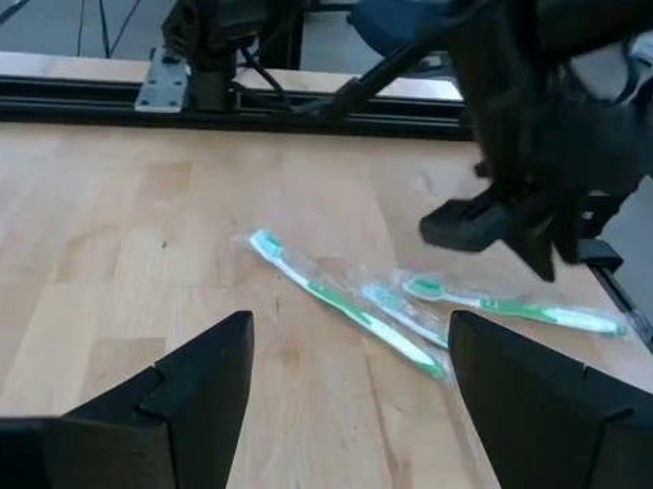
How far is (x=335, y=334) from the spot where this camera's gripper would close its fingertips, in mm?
220

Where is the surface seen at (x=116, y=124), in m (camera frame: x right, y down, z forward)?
(-0.235, -0.134, 0.482)

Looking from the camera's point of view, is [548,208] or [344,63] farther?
[344,63]

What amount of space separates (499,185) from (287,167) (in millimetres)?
236

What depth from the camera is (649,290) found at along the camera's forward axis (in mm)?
1648

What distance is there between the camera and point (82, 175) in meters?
0.415

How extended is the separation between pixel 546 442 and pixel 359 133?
493 mm

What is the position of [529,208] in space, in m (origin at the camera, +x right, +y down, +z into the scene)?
(0.132, -0.023, 0.292)

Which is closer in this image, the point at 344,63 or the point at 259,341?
the point at 259,341

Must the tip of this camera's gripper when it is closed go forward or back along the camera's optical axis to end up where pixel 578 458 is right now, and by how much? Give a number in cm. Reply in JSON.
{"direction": "back", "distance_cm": 4.6}

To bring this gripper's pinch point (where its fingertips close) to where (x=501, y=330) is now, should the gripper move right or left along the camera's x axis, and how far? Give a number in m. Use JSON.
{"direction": "right", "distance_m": 0.031}

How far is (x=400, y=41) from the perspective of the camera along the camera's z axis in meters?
1.696

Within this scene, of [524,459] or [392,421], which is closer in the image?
[524,459]

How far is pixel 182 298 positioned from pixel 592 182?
28.6cm

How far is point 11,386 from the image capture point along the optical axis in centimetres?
26.2

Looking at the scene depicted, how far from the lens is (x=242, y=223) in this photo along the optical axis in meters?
0.398

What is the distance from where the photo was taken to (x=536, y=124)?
0.267 metres

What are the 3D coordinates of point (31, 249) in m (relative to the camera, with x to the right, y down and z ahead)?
(-0.236, 0.004, 0.341)

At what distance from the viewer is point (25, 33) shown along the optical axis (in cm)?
258.5

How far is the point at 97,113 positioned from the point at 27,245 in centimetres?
19.6

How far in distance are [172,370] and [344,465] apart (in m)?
0.219

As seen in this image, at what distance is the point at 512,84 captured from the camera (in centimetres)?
26.4

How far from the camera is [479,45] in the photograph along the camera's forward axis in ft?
0.865

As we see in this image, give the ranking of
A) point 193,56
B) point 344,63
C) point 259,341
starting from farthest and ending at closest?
point 344,63 > point 193,56 > point 259,341

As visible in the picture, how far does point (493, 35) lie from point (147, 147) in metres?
0.354

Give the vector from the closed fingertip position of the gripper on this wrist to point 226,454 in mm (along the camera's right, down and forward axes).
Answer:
(-25, 21, -26)

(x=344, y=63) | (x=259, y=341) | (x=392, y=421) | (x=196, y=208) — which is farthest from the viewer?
(x=344, y=63)
